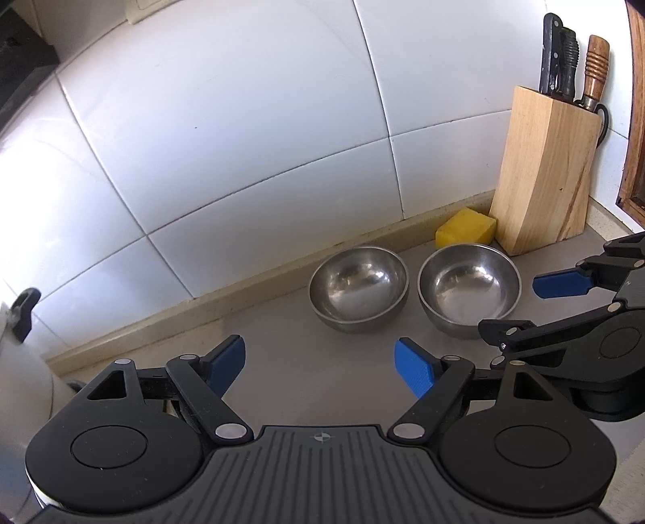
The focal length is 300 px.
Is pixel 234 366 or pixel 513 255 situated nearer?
pixel 234 366

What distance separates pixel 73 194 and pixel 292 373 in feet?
1.140

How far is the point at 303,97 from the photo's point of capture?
27.4 centimetres

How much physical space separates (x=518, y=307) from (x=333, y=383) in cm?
22.7

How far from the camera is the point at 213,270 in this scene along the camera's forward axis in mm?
390

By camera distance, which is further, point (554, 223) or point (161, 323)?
point (161, 323)

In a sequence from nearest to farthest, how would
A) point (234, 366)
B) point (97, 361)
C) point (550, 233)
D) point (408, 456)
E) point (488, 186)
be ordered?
point (408, 456)
point (234, 366)
point (550, 233)
point (488, 186)
point (97, 361)

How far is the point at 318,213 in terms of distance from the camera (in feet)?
1.207

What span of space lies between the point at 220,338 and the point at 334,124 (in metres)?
0.311

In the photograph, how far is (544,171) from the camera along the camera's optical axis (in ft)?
0.838

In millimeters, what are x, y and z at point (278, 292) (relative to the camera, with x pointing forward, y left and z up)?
(417, 58, -27)

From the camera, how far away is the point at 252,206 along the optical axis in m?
0.344

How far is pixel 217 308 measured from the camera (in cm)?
41.4

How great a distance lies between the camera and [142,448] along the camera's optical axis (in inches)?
1.90

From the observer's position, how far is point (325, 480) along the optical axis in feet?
0.152

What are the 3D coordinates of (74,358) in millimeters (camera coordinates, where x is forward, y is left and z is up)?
(424, 478, -169)

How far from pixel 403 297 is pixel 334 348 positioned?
99 millimetres

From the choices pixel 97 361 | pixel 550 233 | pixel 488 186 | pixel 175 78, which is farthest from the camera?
pixel 97 361

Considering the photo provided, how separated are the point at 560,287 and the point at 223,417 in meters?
0.198

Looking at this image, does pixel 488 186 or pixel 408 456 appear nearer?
pixel 408 456

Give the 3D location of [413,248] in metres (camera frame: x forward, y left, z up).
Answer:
(0.410, -0.131, 0.033)

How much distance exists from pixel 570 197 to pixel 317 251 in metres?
0.355

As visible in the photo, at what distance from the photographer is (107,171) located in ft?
0.877
